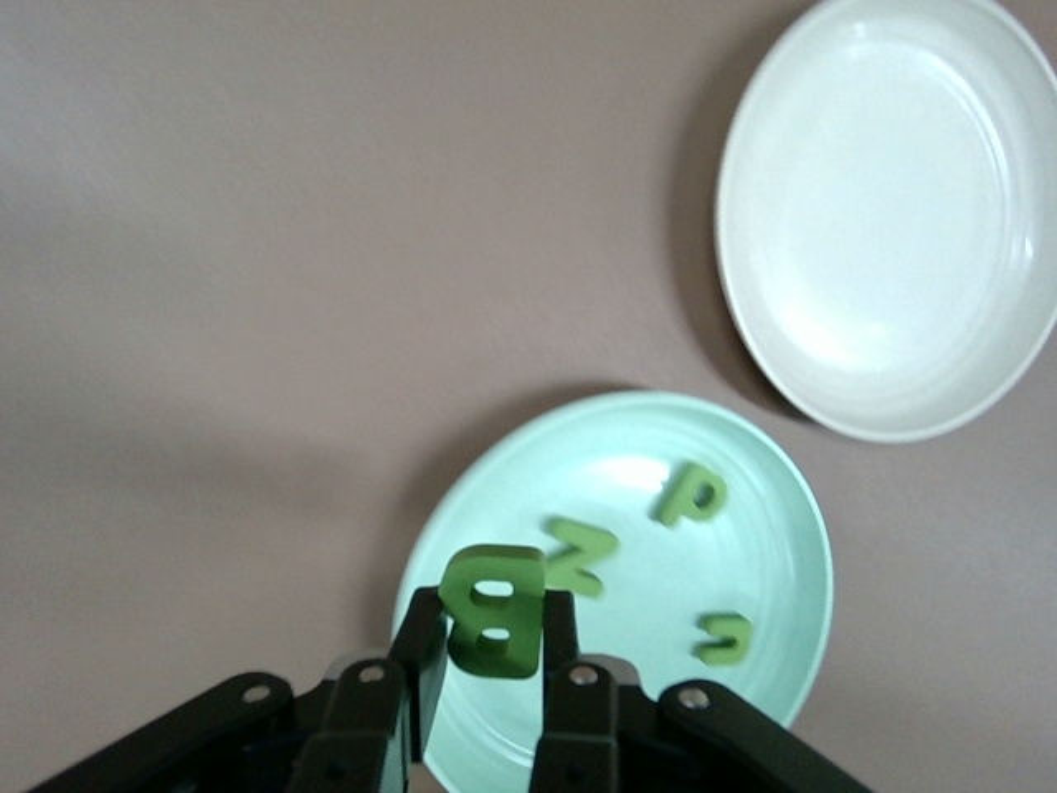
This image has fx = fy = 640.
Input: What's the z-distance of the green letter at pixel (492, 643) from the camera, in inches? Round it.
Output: 6 inches from the camera.
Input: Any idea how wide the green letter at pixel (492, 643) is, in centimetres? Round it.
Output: That'd be about 2 centimetres.
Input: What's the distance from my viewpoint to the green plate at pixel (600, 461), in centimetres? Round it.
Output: Approximately 27 centimetres.
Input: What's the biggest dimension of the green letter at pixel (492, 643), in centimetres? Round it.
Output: 3 centimetres, roughly.
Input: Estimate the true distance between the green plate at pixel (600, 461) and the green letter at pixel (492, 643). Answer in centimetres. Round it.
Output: 14 centimetres
